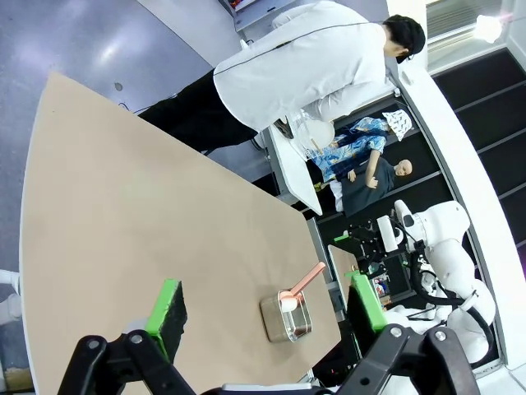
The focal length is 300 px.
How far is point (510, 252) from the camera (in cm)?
226.1
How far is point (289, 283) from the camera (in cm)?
89.2
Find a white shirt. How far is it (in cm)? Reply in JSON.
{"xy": [324, 73], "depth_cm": 97.0}
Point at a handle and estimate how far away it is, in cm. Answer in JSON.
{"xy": [320, 267], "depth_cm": 70.1}
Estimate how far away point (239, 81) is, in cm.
103.0
